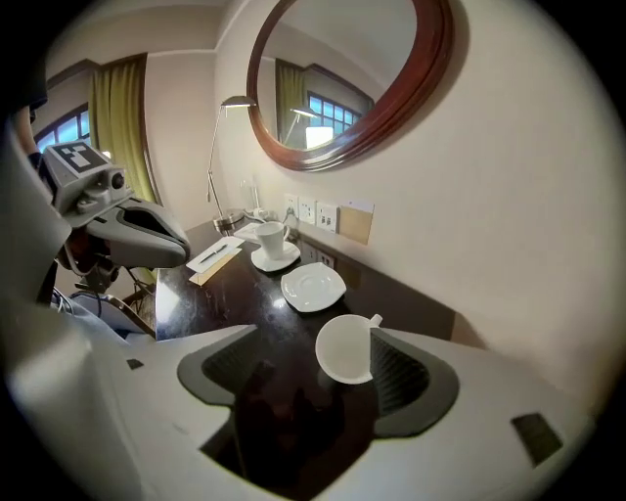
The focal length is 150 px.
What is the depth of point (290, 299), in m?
0.310
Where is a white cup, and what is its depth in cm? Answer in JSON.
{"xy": [270, 235], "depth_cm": 36.9}
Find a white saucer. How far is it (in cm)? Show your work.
Location: (311, 288)
Edges: (287, 300), (338, 274)
Apparent span = √((338 − 287)² + (300 − 274)²) = 57 px
Physical span ≈ 13.7 cm
Depth = focal length × physical span / apparent span = 150 × 13.7 / 57 = 36.1 cm
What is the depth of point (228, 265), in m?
0.423
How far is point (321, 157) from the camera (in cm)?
36.2
